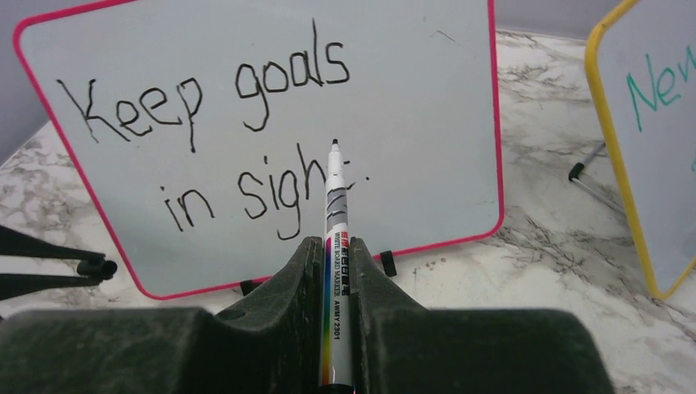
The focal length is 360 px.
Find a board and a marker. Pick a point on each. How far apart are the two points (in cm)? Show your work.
Board: pixel (203, 92), depth ≈ 32.9 cm
Marker: pixel (336, 349), depth ≈ 9.9 cm
Gap across the image ≈ 19.3 cm
Depth gap = 32.9 - 9.9 = 23.0 cm
Total distance = sqrt(gap across the image^2 + depth gap^2) = sqrt(19.3^2 + 23.0^2) = 30.0 cm
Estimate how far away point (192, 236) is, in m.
0.382
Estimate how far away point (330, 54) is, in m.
0.320
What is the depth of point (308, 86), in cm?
33.0
